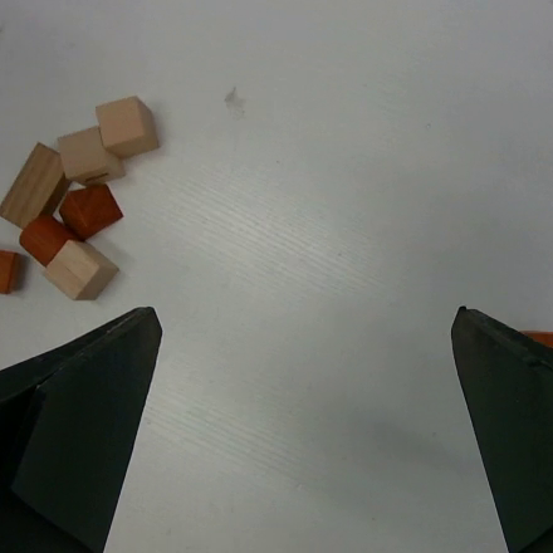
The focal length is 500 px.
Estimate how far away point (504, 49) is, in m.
0.352
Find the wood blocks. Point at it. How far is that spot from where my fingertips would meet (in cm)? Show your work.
Where the fingertips would meet: at (302, 318), depth ≈ 14.9 cm
Wood blocks: at (94, 213), depth ≈ 34.4 cm
Forward = object depth - fingertip depth = 34.4 - 14.9 = 19.5 cm
Right of the fingertips ≈ -14.5 cm
Down from the fingertips ≈ -4.6 cm
Total distance = √(forward² + right² + down²) = √(19.5² + (-14.5)² + (-4.6)²) = 24.7 cm
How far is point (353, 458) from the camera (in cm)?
33.2
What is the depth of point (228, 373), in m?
0.342
